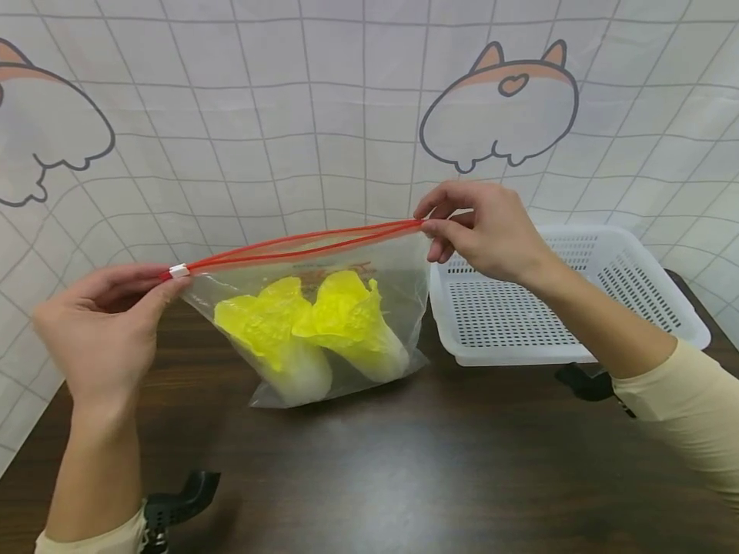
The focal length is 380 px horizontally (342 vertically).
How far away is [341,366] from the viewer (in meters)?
0.510

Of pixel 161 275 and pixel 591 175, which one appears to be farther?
pixel 591 175

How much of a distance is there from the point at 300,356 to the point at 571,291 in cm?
28.9

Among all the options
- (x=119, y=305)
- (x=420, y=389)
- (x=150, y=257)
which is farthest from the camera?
(x=150, y=257)

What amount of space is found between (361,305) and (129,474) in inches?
9.78

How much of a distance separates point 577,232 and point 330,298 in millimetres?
461

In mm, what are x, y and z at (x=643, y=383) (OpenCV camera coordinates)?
(209, 91, 281)

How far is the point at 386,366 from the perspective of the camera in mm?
472

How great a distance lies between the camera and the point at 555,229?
643 mm

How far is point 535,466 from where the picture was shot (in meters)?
0.448

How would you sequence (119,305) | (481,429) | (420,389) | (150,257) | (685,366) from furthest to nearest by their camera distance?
1. (150,257)
2. (420,389)
3. (481,429)
4. (119,305)
5. (685,366)

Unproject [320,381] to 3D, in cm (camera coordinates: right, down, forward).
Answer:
(-6.0, 14.3, 47.6)

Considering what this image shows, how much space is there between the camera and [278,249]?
38.0 cm

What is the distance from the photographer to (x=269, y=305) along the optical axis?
38.9cm

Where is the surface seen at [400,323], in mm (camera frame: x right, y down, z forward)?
(43, 71, 524)

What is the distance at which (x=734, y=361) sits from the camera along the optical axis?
54.2 centimetres

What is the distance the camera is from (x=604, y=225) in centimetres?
62.4

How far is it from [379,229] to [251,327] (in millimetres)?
171

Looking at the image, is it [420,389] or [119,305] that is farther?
[420,389]

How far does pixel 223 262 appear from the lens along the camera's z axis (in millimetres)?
360

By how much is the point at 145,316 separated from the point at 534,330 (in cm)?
43.9

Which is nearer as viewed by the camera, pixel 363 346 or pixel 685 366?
pixel 685 366

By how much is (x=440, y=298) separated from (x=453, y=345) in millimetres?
82
